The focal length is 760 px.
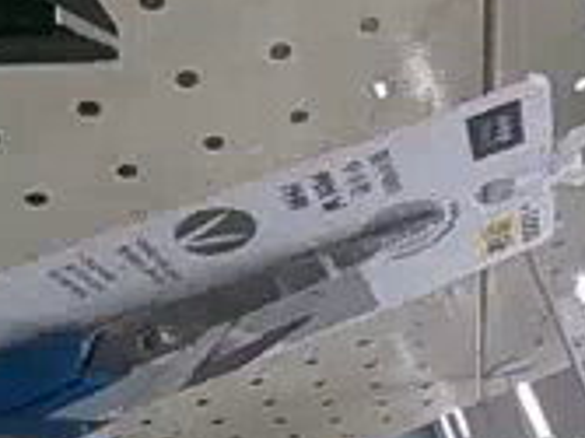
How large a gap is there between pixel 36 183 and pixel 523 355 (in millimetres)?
337

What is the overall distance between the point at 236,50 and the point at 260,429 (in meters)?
0.275

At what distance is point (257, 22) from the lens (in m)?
0.228

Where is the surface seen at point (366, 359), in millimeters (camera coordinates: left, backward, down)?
(-41, -416, 77)

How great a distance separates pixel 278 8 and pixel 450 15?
0.186ft

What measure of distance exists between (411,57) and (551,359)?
0.324 metres

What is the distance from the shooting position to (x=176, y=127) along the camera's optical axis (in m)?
0.253

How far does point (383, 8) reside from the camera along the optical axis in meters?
0.235

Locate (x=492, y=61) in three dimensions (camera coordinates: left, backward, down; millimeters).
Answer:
(-71, -265, -56)

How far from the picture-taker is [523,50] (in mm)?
262

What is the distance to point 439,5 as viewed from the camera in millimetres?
239

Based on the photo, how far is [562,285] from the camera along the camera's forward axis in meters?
0.417

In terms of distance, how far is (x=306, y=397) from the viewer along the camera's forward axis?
433 millimetres

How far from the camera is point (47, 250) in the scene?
11.16 inches

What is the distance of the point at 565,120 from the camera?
0.299 m

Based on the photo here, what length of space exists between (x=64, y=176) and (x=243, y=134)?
56 mm

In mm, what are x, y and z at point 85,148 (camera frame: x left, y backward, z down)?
(61, -251, -21)
